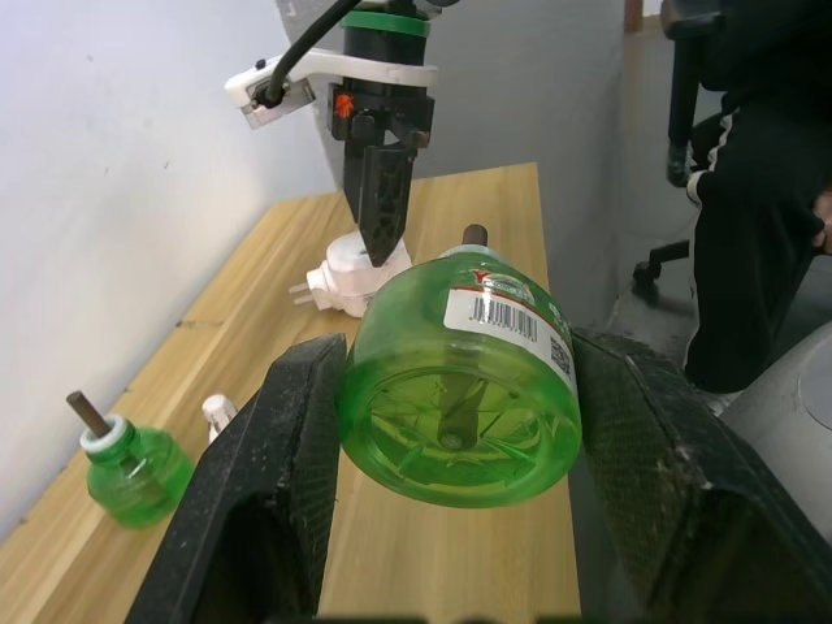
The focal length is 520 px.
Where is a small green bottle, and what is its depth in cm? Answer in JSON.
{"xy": [139, 473], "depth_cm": 24.6}
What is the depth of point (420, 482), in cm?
9.8
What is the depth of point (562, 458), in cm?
8.9
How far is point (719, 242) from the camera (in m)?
0.856
